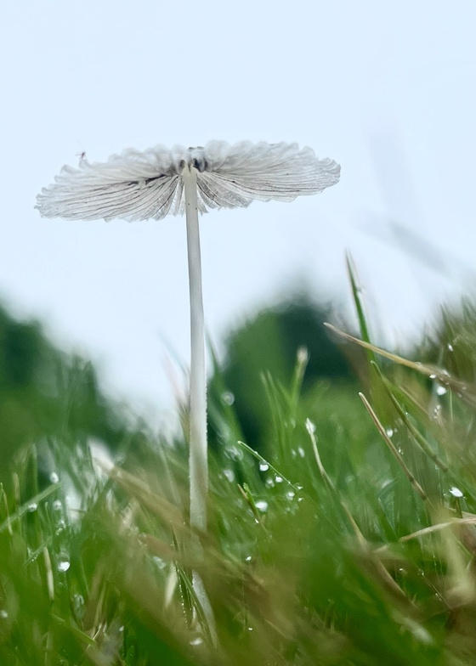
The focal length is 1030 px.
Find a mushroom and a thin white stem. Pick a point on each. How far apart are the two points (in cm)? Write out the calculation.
Mushroom: pixel (189, 195), depth ≈ 11.6 cm
Thin white stem: pixel (199, 386), depth ≈ 11.0 cm
Gap across the image ≈ 2.1 cm
Depth gap = 11.6 - 11.0 = 0.6 cm
Distance = √(gap across the image² + depth gap²) = √(2.1² + 0.6²) = 2.2 cm
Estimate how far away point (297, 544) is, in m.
0.075
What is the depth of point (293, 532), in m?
0.075
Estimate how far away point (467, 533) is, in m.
0.087
